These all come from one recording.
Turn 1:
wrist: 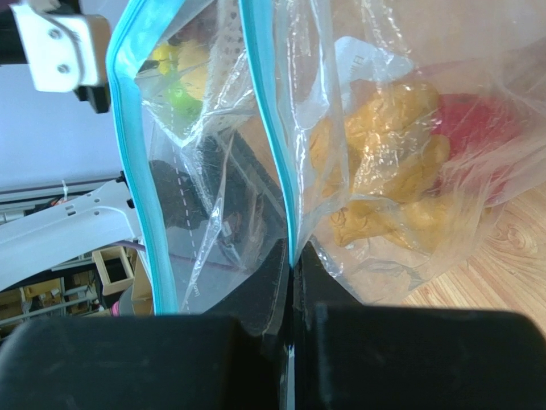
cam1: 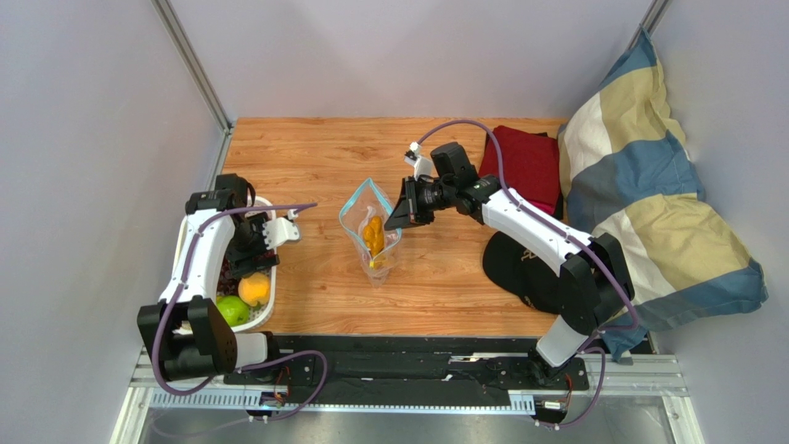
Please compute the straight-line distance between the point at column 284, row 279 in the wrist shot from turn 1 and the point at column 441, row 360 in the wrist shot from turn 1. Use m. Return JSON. {"result_m": 0.071}
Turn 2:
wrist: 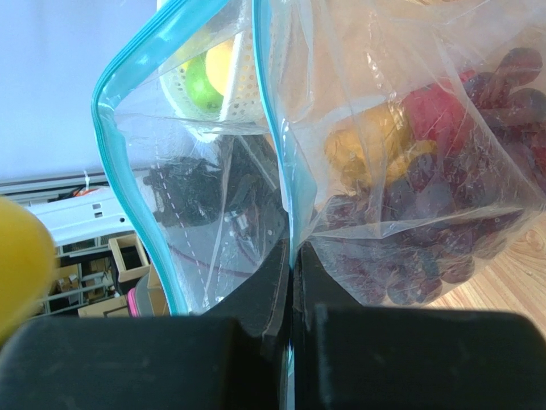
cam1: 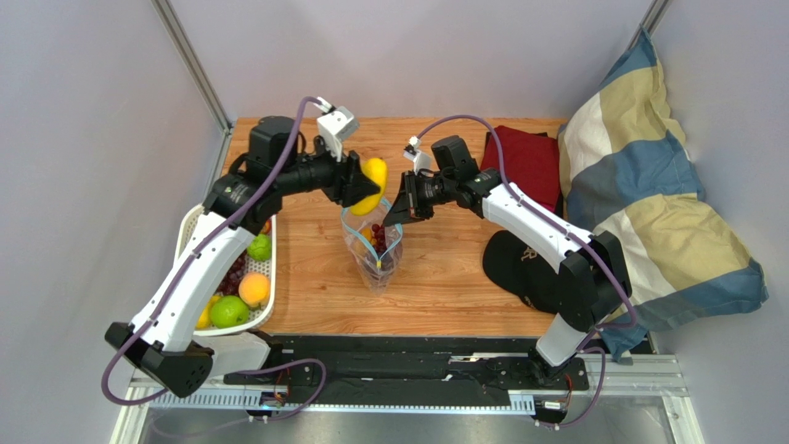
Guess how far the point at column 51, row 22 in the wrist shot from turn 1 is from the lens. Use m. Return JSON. {"result_m": 0.222}
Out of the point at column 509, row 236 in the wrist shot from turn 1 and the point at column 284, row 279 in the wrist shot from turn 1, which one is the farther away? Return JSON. {"result": "point at column 509, row 236 in the wrist shot from turn 1"}
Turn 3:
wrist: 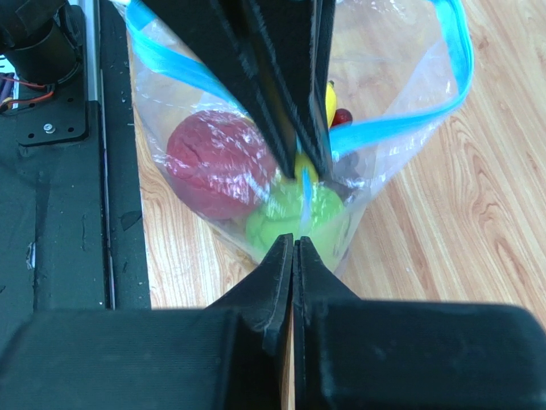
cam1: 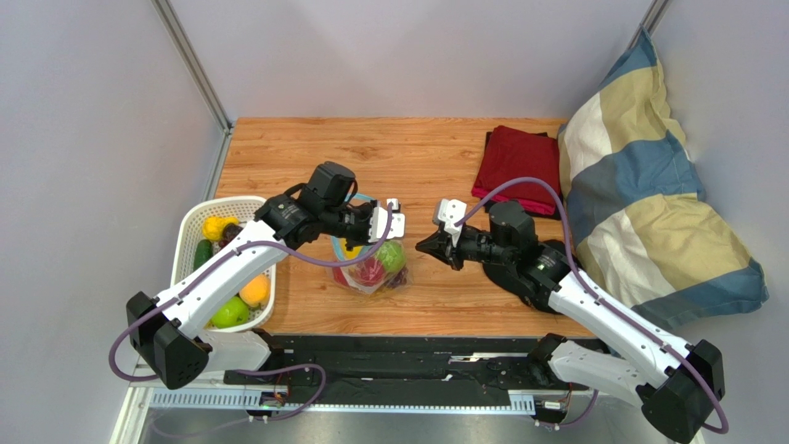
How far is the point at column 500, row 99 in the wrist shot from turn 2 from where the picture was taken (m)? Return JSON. {"result_m": 0.242}
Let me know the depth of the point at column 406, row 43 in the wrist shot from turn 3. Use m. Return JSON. {"result_m": 0.478}
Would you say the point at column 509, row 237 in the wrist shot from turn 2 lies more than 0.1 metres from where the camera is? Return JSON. {"result": true}
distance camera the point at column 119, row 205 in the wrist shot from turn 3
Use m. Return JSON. {"result_m": 0.400}
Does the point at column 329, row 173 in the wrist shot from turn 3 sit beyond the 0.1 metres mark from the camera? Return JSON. {"result": true}
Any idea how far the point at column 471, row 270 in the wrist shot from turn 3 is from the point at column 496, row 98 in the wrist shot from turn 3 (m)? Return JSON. {"result_m": 0.234}
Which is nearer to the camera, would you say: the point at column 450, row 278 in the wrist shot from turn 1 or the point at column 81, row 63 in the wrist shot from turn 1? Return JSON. {"result": "point at column 81, row 63 in the wrist shot from turn 1"}
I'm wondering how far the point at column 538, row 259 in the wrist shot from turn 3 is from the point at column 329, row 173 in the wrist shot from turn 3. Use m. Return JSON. {"result_m": 0.343}
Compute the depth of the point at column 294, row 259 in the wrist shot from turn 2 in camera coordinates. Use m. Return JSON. {"result_m": 0.119}
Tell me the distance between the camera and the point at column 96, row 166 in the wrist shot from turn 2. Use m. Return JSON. {"result_m": 0.780}
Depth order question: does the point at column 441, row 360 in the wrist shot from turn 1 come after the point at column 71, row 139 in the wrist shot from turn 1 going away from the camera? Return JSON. {"result": false}
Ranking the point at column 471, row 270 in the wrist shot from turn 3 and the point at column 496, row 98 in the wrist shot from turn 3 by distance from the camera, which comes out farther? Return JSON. {"result": "point at column 496, row 98 in the wrist shot from turn 3"}
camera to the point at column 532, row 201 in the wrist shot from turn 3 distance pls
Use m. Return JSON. {"result_m": 0.393}
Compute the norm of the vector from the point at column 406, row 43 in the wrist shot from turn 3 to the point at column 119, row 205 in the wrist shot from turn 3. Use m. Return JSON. {"result_m": 0.412}
